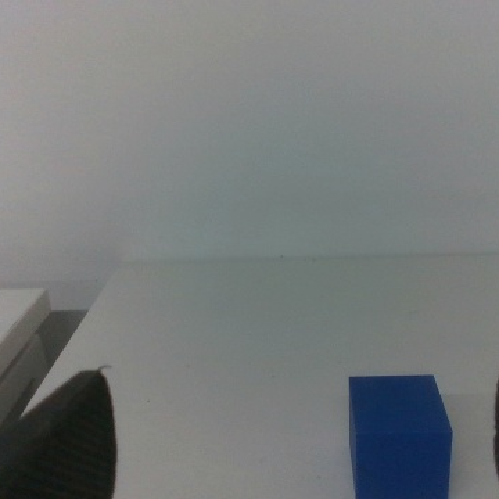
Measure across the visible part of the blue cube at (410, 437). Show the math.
Actual size ≈ 5.0 cm
Edge pixels: (351, 437), (452, 437)
Size in the image = 452 - 351 = 101 px
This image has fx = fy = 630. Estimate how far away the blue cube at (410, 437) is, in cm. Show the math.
Distance = focal length * actual size / size in the image = 630 * 5.0 / 101 = 31.2 cm
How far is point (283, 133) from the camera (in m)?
0.595
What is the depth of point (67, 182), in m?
0.625
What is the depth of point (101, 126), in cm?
60.0
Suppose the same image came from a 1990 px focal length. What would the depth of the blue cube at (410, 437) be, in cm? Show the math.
Distance = focal length * actual size / size in the image = 1990 * 5.0 / 101 = 98.5 cm
